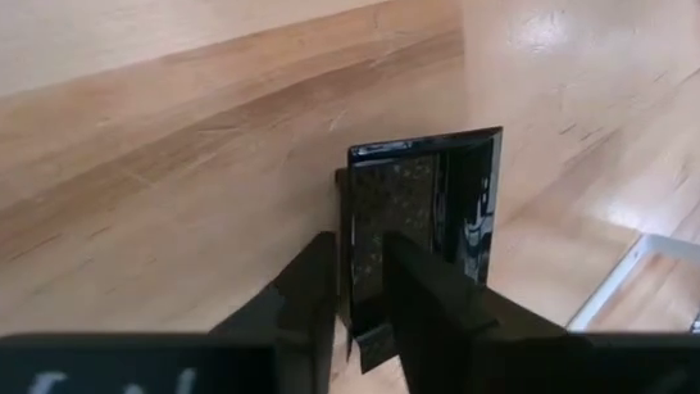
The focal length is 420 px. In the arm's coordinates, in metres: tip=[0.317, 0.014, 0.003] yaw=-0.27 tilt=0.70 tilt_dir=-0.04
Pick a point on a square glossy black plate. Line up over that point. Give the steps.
Square glossy black plate: pixel (425, 197)
Going straight down, the gripper lands at: (362, 253)
Error right in the picture: about 0.023 m
Error up in the picture: about 0.011 m
Picture right, in the arm's axes = (cos(yaw), sin(yaw)) = (cos(-0.27), sin(-0.27)) = (0.964, -0.267)
Picture up, in the arm's axes = (-sin(yaw), cos(yaw)) = (0.267, 0.964)
Move = error right * picture right + error up * picture up = 0.023 * (0.964, -0.267) + 0.011 * (0.267, 0.964) = (0.025, 0.004) m
New position = tip + move = (0.317, 0.014) + (0.025, 0.004) = (0.342, 0.018) m
Distance to move = sqrt(0.025^2 + 0.004^2) = 0.025 m
Lined up before the move (within 0.02 m)? 0.025 >= 0.02, so no
